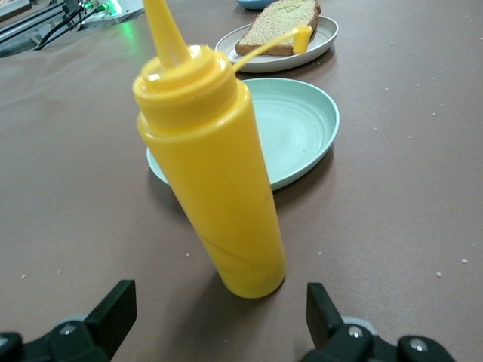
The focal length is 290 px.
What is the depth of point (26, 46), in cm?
84.4
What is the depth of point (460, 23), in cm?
42.9
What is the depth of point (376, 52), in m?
0.42
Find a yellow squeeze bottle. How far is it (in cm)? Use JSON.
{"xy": [197, 126], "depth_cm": 10.1}
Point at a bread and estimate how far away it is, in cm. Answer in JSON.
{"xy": [279, 18], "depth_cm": 49.6}
